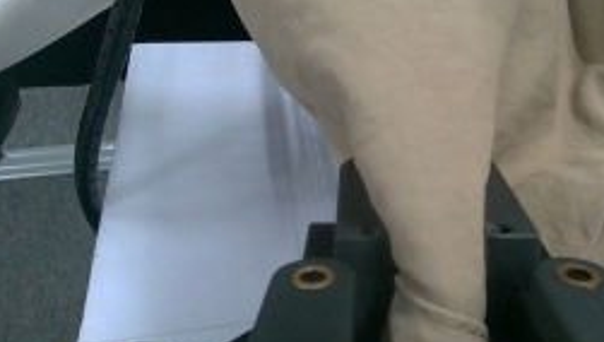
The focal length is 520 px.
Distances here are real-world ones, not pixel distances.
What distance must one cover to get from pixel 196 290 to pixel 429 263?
0.218 metres

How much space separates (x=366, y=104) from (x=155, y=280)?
226mm

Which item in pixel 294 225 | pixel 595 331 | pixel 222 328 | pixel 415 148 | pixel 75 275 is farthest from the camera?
pixel 75 275

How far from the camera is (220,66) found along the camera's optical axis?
41.0 cm

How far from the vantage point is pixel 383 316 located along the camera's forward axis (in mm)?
81

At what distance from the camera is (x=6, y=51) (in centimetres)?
29.9

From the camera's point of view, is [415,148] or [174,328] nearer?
[415,148]

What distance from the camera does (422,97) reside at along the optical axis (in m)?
0.080

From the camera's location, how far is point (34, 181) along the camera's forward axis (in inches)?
48.96

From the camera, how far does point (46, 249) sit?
111.9 cm

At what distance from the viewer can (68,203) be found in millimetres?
1199

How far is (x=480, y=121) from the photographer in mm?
81

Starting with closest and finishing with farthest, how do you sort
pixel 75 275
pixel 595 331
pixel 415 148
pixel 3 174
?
pixel 595 331
pixel 415 148
pixel 75 275
pixel 3 174

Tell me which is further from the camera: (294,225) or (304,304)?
(294,225)

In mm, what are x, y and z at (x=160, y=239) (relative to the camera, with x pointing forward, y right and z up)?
(298, -76, -37)

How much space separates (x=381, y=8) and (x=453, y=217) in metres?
0.036

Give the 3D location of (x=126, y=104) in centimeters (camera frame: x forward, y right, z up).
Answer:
(37.9, -12.0, 4.6)

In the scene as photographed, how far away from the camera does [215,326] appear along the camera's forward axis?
260 millimetres

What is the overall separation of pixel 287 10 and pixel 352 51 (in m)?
0.017

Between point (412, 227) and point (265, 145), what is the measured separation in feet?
0.908

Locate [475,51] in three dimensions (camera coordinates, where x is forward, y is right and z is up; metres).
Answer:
(0.083, 0.029, 0.020)

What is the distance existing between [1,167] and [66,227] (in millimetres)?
249

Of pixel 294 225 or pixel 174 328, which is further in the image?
pixel 294 225
